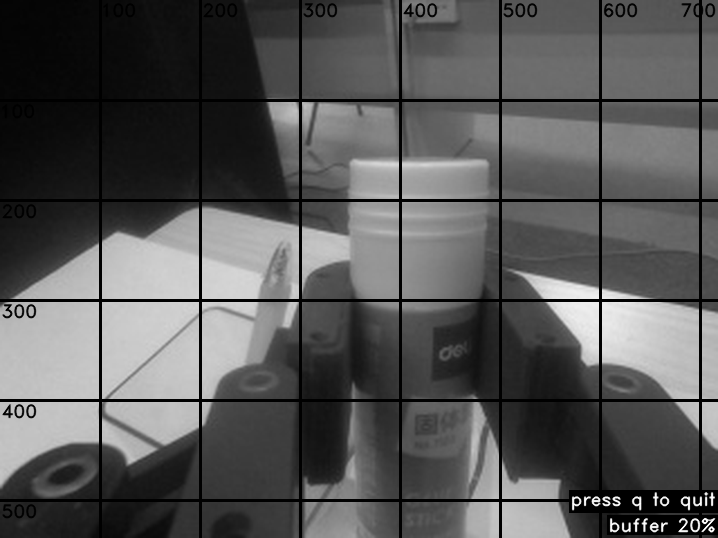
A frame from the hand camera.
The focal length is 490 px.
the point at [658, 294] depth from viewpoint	1.28 m
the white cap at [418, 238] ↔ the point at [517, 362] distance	0.02 m
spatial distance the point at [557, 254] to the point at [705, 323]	1.21 m
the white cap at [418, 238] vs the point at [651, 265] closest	the white cap at [418, 238]
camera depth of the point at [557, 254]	1.47 m
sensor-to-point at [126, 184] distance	1.13 m
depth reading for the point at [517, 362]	0.07 m
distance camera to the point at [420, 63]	1.53 m
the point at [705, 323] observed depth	0.32 m
